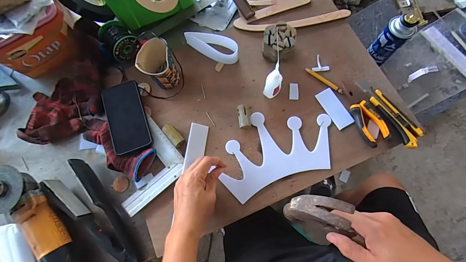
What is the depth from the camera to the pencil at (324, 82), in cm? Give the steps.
Edges: (305, 68), (343, 93)
Real span across the line of sight ≈ 10.2 cm
Span in the image = √((343 − 305)² + (93 − 68)²) = 45 px
Focal length ≈ 240 px
Depth = focal length × real span ÷ span in the image = 240 × 10.2 ÷ 45 = 54.4 cm
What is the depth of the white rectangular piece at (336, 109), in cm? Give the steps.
Edges: (322, 91), (347, 126)
Real span across the line of sight ≈ 9.4 cm
Span in the image = √((347 − 322)² + (126 − 91)²) = 43 px
Depth = focal length × real span ÷ span in the image = 240 × 9.4 ÷ 43 = 52.5 cm
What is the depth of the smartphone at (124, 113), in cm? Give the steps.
Edges: (117, 84), (134, 150)
Real span across the line of sight ≈ 14.8 cm
Span in the image = √((134 − 117)² + (150 − 84)²) = 68 px
Depth = focal length × real span ÷ span in the image = 240 × 14.8 ÷ 68 = 52.2 cm
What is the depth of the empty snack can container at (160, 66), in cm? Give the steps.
Edges: (139, 49), (179, 80)
Real span across the line of sight ≈ 11.0 cm
Span in the image = √((179 − 139)² + (80 − 49)²) = 51 px
Depth = focal length × real span ÷ span in the image = 240 × 11.0 ÷ 51 = 51.8 cm
